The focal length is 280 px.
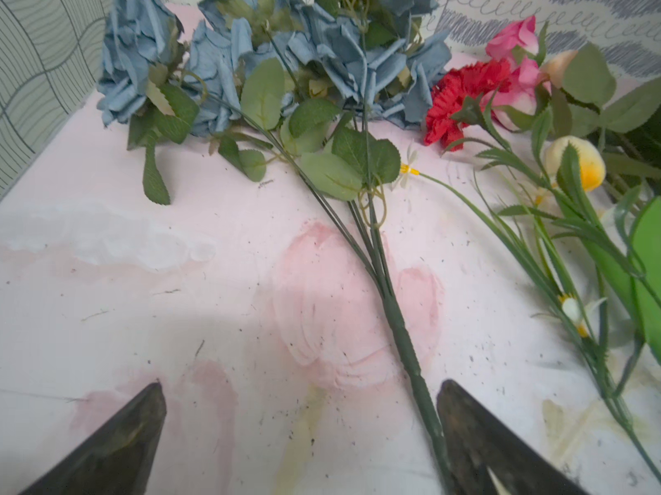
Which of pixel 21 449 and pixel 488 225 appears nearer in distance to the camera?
pixel 21 449

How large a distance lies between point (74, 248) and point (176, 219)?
0.063 meters

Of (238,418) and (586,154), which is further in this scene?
(586,154)

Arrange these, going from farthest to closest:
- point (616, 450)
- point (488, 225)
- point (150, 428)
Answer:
1. point (488, 225)
2. point (616, 450)
3. point (150, 428)

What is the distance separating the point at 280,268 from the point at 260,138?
0.361 ft

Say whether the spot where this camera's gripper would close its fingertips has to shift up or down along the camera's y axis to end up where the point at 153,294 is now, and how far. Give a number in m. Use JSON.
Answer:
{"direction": "up", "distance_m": 0.022}

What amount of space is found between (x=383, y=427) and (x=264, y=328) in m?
0.079

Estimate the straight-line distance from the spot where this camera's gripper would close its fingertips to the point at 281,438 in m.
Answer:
0.059

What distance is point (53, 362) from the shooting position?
0.131 meters

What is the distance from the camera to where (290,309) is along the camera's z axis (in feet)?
0.551

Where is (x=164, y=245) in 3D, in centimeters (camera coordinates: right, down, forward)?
(-11.0, -0.2, 17.3)

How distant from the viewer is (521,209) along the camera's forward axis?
0.740ft

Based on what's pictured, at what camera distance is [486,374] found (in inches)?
6.78

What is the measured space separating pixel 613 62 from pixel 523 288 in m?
0.415

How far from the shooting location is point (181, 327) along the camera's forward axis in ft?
0.496

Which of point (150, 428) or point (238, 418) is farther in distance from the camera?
point (238, 418)

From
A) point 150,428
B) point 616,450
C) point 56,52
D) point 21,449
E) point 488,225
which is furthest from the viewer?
point 56,52

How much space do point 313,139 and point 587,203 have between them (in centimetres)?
19.1

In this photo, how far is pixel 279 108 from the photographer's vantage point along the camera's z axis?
219 millimetres

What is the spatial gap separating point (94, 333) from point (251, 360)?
0.287 ft

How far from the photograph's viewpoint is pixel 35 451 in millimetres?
114

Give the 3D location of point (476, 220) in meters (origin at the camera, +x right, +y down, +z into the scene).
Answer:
(0.113, -0.020, 0.231)

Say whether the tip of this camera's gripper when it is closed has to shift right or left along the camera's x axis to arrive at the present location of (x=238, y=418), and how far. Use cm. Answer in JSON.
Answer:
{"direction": "left", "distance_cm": 3.6}

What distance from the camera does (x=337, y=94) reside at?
0.767 feet

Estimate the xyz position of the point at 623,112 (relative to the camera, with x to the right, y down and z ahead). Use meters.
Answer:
(0.255, -0.111, 0.271)

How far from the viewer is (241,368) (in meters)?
0.147

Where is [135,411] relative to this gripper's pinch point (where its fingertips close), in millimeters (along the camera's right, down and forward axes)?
(-46, -4, -20)
